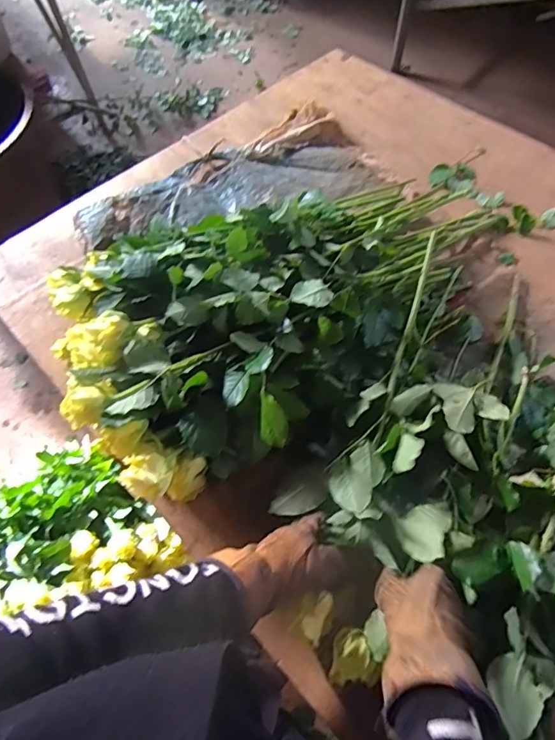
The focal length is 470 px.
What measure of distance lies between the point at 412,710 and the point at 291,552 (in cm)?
14.9

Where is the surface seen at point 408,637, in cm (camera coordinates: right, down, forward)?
(10.7, 21.6, 40.0)

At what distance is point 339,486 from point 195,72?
231.0 centimetres

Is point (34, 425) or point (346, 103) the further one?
point (34, 425)

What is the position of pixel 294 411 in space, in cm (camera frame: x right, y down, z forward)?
(2.0, 4.5, 54.2)

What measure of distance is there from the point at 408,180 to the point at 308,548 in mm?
641

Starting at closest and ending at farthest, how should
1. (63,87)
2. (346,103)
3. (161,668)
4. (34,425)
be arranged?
(161,668), (346,103), (34,425), (63,87)

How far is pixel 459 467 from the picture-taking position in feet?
1.835

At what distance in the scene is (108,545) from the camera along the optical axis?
95.1 centimetres

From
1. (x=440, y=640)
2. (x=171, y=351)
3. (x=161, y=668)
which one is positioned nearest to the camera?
(x=161, y=668)

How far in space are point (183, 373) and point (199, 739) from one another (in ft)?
1.167

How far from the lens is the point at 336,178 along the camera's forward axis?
2.689ft

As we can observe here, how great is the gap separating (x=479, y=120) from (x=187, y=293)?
2.316ft

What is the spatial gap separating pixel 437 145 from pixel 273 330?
56.2 centimetres

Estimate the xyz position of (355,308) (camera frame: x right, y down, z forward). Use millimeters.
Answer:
(94, -76, 566)

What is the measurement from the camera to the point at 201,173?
2.746 feet

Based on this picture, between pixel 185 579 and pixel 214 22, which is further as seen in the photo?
pixel 214 22

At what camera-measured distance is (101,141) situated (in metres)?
2.046

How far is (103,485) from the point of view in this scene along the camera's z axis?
3.439ft

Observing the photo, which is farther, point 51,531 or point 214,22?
point 214,22

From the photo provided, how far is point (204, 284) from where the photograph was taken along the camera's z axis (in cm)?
57.9

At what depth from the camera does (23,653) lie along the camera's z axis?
31.2 centimetres

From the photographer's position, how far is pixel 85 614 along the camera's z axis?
37.0 centimetres
